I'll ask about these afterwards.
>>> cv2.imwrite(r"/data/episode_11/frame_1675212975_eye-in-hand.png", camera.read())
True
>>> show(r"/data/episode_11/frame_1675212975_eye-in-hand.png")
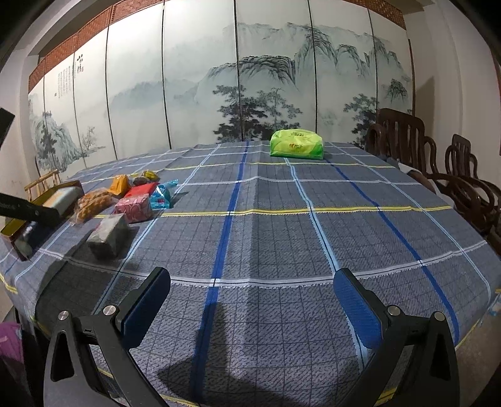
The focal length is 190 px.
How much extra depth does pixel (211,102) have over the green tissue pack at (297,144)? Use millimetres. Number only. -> 583
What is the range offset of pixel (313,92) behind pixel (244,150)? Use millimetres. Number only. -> 462
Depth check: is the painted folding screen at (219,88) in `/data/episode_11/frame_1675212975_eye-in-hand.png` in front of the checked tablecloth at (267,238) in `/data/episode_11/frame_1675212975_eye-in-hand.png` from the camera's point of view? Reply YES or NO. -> NO.
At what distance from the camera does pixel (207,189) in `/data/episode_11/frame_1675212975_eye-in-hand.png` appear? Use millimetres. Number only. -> 318
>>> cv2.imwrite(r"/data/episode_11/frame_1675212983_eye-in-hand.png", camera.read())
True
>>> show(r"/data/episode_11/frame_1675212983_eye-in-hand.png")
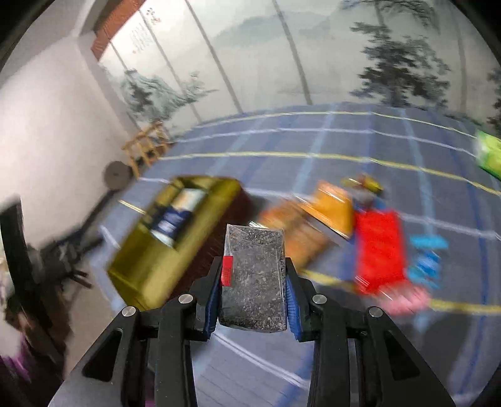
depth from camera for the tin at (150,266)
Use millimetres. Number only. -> 291
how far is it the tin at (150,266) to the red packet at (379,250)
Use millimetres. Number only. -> 336
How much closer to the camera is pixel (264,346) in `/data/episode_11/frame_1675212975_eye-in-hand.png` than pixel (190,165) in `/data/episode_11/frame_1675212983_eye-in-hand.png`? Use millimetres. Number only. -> 389
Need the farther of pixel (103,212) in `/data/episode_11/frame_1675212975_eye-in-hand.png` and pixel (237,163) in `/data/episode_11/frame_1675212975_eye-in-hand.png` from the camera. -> pixel (237,163) in `/data/episode_11/frame_1675212975_eye-in-hand.png`
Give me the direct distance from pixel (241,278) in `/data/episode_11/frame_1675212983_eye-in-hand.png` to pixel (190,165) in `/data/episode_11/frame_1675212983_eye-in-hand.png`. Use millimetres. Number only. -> 452
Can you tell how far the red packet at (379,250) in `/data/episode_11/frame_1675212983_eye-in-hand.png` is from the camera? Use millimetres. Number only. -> 169
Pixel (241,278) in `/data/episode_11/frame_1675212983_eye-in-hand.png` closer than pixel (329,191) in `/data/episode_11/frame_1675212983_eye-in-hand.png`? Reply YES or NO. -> YES.
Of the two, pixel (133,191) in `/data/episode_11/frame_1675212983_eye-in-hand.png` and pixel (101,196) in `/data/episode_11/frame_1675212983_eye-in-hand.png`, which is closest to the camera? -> pixel (133,191) in `/data/episode_11/frame_1675212983_eye-in-hand.png`
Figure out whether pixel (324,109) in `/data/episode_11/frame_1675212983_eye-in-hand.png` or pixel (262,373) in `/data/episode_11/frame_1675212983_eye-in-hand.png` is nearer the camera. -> pixel (262,373) in `/data/episode_11/frame_1675212983_eye-in-hand.png`
